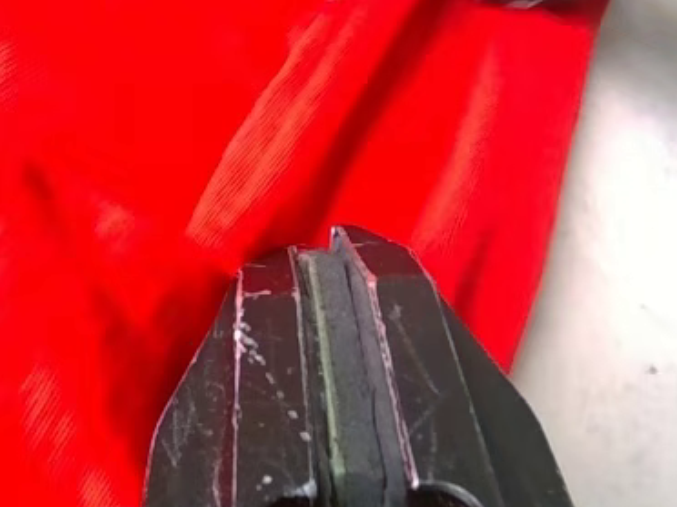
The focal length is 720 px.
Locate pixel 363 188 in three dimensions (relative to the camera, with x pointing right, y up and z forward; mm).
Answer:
(4, 10, 116)

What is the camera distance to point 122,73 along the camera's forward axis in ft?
0.365

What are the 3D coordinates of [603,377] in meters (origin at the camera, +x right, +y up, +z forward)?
(0.046, -0.022, 0.133)

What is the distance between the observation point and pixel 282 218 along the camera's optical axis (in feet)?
0.325

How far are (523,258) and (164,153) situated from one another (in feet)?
0.209

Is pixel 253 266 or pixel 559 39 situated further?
pixel 559 39

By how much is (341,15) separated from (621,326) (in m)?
0.079

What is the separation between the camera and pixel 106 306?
78 mm

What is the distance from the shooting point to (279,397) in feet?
0.200

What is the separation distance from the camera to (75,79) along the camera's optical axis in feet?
0.347

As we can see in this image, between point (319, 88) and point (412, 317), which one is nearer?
point (412, 317)

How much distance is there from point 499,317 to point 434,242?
0.66 inches

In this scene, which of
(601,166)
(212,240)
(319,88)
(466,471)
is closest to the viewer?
(466,471)

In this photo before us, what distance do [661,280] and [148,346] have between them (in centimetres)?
11.5

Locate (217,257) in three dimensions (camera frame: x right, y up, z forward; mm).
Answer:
(-15, 0, 88)

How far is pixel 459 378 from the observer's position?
65 mm

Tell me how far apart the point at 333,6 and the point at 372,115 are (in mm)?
29

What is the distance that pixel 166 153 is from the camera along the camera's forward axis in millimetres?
103

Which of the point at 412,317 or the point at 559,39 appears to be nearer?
the point at 412,317

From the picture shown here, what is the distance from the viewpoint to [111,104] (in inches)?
4.15

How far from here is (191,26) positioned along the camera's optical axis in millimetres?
125

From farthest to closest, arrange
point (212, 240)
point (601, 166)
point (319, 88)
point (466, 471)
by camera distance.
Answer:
point (601, 166) > point (319, 88) > point (212, 240) > point (466, 471)
